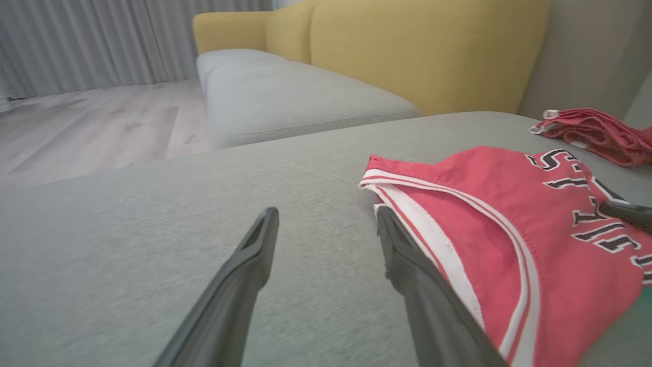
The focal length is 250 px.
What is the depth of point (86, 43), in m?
2.453
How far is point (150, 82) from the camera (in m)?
2.848
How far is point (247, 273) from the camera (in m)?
0.073
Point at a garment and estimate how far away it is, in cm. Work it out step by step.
Pixel: (589, 129)
Edges: (589, 151), (602, 112)
Size in the image = √((602 − 589)² + (151 − 112)²) = 41 px
Actual size ≈ 5.6 cm
Distance = focal length × actual size ÷ size in the image = 250 × 5.6 ÷ 41 = 34.1 cm
